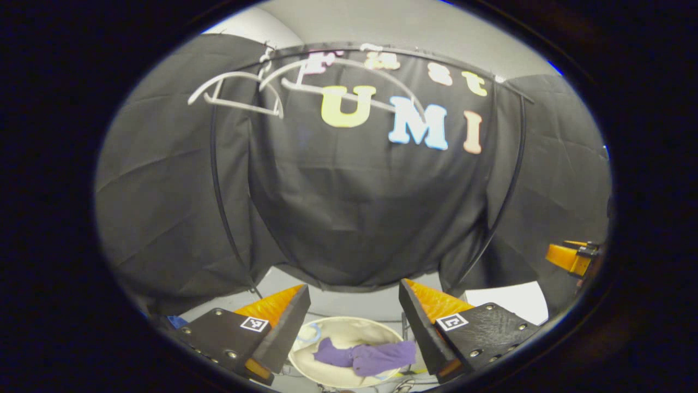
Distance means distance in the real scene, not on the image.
distance from the spot at pixel <446, 163> to the spot at pixel <433, 207>:
30.4 centimeters
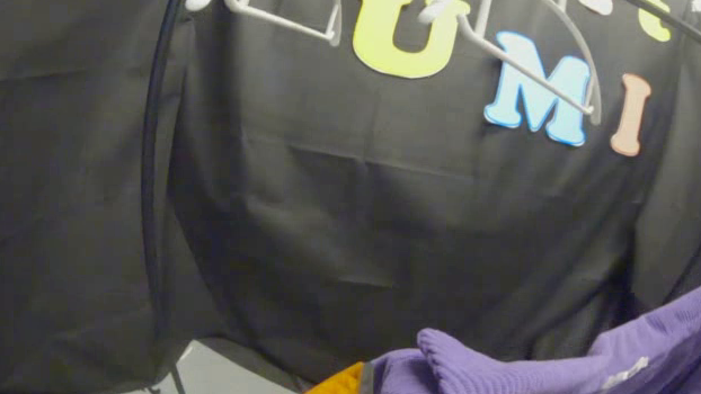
distance from the spot at pixel <402, 257> to the spot at pixel <278, 157>:
47.6 centimeters
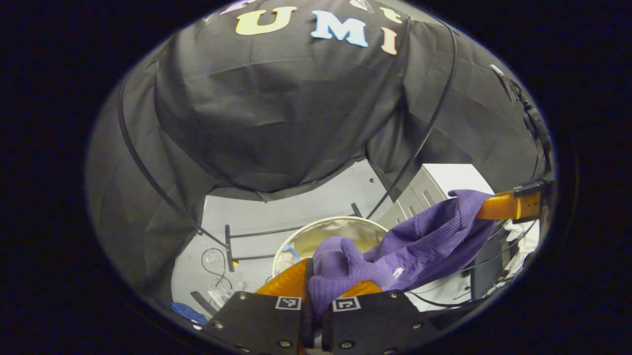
distance from the spot at pixel <206, 148> to the spot at pixel <416, 101>:
140.1 centimeters
